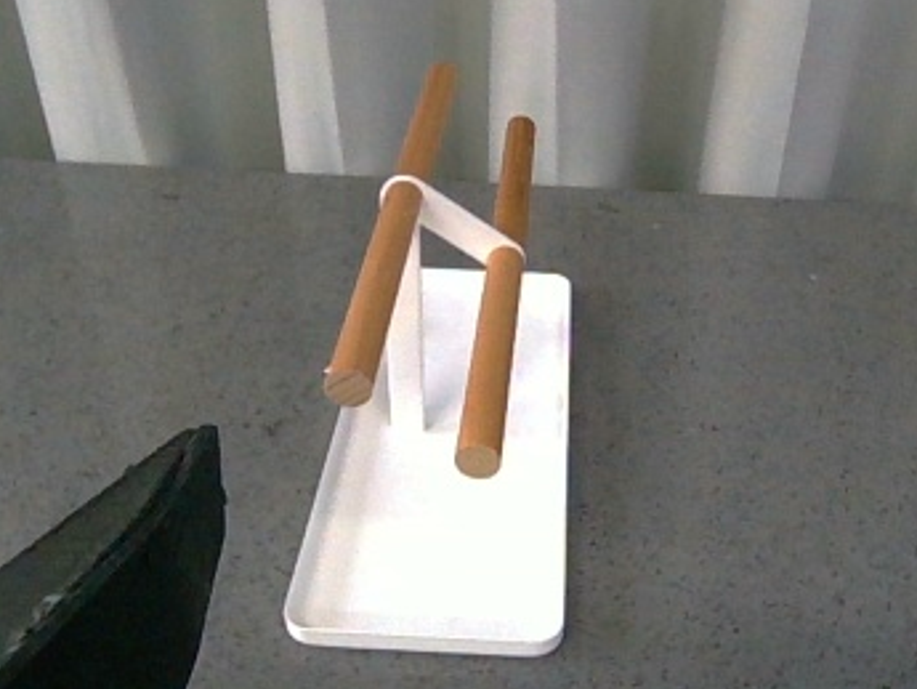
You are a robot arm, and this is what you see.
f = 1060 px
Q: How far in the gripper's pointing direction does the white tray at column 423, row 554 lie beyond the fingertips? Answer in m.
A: 0.238
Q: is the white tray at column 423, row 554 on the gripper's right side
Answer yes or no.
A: no
